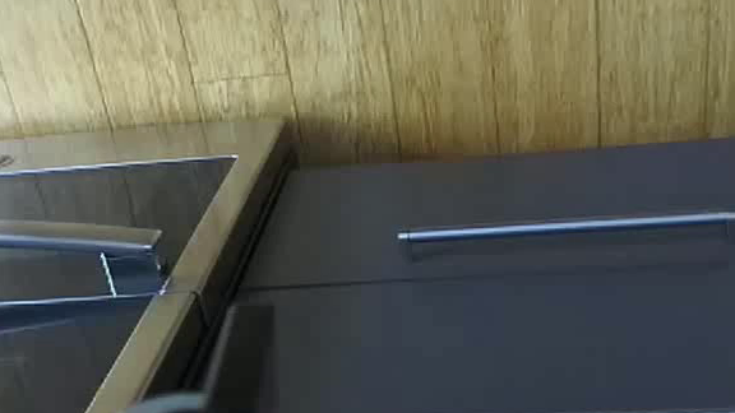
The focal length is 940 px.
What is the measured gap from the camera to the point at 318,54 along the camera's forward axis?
1.24 meters

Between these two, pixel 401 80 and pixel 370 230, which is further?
pixel 401 80

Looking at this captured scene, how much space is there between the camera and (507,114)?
124.8 centimetres

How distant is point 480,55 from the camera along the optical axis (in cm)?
121.6

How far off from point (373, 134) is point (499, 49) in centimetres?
20.4

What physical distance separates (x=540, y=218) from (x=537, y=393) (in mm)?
308

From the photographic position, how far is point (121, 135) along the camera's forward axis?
4.270 feet

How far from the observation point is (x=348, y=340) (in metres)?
0.86

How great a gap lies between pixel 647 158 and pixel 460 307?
38.2 cm

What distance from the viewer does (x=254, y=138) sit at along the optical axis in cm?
122.6

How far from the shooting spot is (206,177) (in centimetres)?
113.6

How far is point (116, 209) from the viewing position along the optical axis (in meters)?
1.09

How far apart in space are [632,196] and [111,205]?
1.971 feet

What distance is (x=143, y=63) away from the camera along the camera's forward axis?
1.27m

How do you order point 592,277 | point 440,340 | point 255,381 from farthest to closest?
point 592,277
point 440,340
point 255,381

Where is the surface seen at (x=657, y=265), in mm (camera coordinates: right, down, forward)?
(282, 58, 916)

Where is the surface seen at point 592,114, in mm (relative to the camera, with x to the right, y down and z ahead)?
(294, -121, 1238)

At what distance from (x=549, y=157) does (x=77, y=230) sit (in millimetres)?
576

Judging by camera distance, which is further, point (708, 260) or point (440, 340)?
point (708, 260)

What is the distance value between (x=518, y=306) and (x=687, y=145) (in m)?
0.41

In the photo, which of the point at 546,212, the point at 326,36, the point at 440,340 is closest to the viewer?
the point at 440,340

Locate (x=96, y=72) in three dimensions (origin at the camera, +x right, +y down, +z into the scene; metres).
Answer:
(-0.371, -0.184, 1.280)

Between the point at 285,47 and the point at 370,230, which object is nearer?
the point at 370,230
